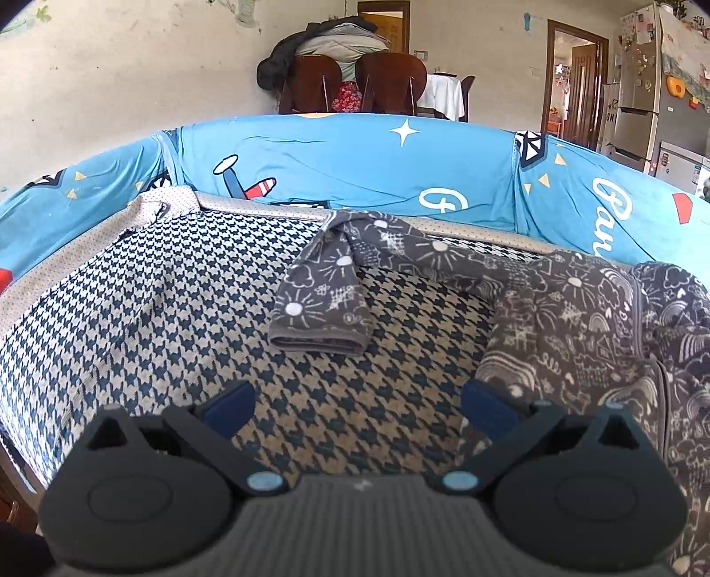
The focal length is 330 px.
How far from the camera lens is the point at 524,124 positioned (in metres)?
3.294

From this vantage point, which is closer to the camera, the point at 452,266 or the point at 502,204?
the point at 452,266

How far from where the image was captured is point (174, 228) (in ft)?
1.663

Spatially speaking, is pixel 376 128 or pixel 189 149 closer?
pixel 376 128

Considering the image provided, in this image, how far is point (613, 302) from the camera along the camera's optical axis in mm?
302

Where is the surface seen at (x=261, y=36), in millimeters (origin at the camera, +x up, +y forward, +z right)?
(1455, 1279, -544)

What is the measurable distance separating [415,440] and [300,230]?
14.60 inches

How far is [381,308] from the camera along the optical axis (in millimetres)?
352

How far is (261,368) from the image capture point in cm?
27.8

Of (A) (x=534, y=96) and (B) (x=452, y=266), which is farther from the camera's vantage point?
(A) (x=534, y=96)

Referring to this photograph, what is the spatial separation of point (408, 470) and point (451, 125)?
498 mm

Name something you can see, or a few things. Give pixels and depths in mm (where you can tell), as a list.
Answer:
- houndstooth-covered seat (177, 310): 335 mm
- blue cartoon-print cushion (355, 168): 522 mm
- fridge (643, 89)
- dark grey garment (598, 333): 284 mm

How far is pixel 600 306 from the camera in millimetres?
294

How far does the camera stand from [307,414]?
24.4cm

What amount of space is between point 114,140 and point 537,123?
426.6 centimetres

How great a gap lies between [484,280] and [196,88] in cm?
141.8

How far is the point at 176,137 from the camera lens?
577 mm

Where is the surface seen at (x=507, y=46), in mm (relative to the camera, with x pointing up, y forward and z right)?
(3146, 2790, 1759)
